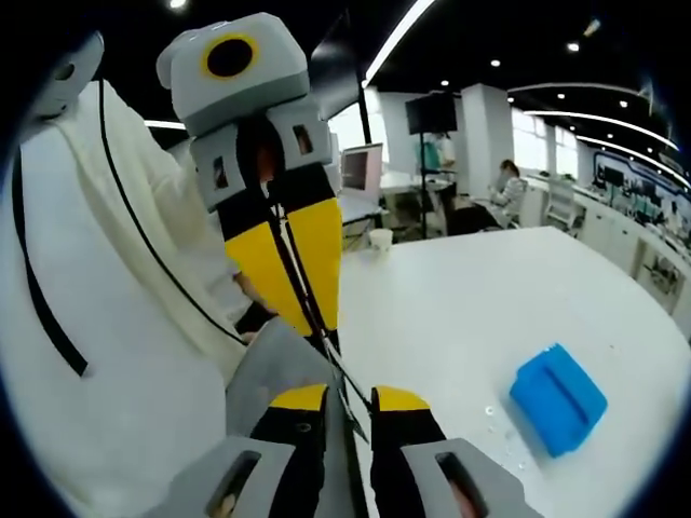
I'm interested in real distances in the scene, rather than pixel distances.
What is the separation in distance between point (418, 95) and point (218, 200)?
203.30 inches

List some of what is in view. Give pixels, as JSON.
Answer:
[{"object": "thin metal tweezers", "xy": [334, 357]}]

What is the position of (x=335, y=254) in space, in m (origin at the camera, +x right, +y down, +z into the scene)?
(-0.005, -0.010, 0.099)

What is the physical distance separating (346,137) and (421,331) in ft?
14.19

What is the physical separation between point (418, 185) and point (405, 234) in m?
0.72

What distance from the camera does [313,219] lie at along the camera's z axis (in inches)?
3.65

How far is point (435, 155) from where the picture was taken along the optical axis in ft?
5.06

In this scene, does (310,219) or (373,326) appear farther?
(373,326)

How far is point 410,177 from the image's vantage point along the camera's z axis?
2.30m

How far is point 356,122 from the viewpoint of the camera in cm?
362.0

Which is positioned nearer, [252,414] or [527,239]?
[252,414]

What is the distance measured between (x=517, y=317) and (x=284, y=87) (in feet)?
1.77

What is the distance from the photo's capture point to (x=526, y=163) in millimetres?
3537

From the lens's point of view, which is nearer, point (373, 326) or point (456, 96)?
point (373, 326)

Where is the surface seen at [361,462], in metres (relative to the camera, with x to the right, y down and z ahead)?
(0.017, 0.241, 0.225)

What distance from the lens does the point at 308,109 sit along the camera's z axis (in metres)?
0.09

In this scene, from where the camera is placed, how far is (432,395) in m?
0.30

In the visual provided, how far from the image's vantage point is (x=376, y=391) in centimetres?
9.6
